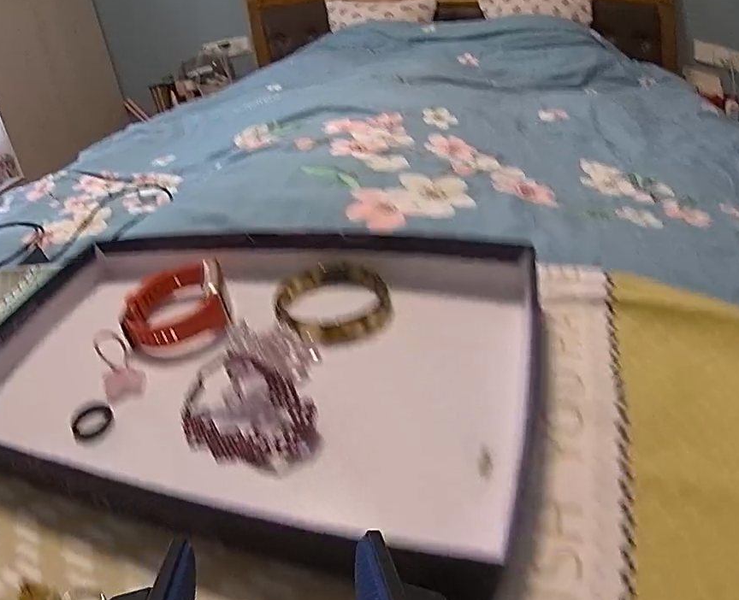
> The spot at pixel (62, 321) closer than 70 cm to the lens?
yep
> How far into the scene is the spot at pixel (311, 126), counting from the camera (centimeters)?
79.6 cm
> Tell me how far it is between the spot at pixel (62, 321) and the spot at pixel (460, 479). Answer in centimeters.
28.1 cm
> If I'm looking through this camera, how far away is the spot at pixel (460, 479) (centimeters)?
18.5 cm
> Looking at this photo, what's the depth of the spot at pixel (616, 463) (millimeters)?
185 mm
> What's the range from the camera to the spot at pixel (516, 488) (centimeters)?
15.4 cm
